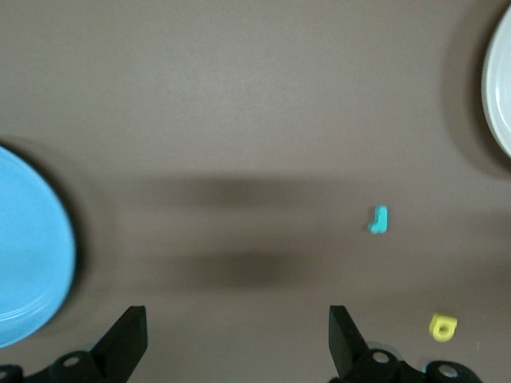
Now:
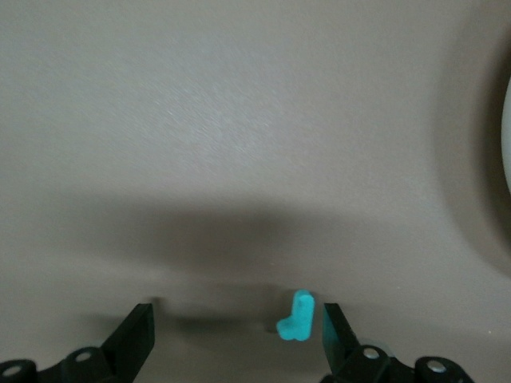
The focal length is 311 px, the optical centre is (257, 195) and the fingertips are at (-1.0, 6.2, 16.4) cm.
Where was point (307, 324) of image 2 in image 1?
[385, 222]
